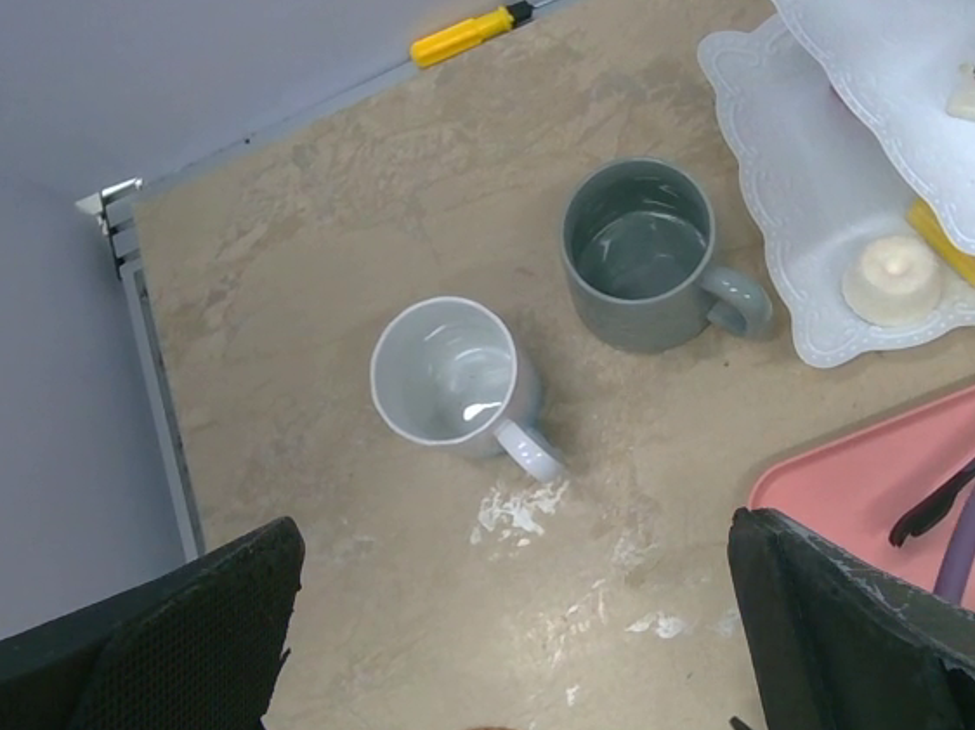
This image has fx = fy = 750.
Hit the grey mug at (x=639, y=314) from its right side, as seen in the image: would it move toward the picture's middle?

yes

Is a rightward sweep from the image centre the one that risks meeting the grey mug at (x=639, y=314)?

yes

